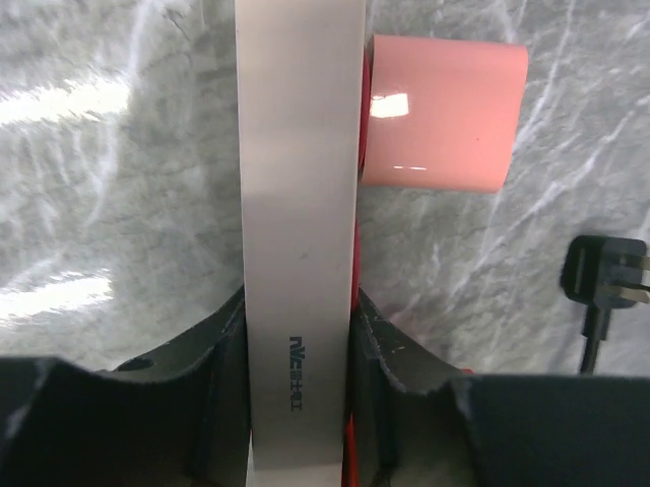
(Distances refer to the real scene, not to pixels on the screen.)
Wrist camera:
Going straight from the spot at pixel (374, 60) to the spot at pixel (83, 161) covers 0.092 m.
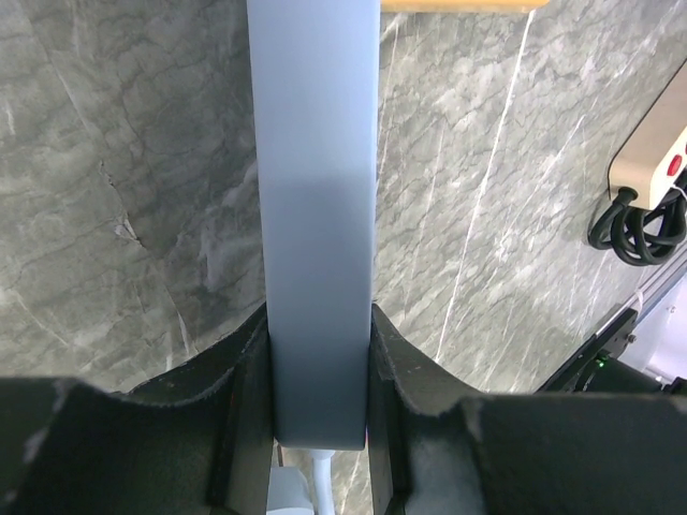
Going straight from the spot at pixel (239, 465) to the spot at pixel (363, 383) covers 0.042 m.
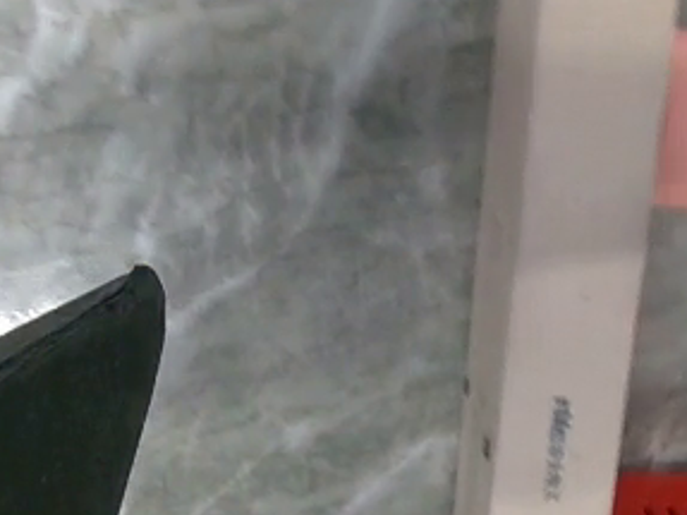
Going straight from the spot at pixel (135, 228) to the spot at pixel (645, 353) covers 0.140 m.
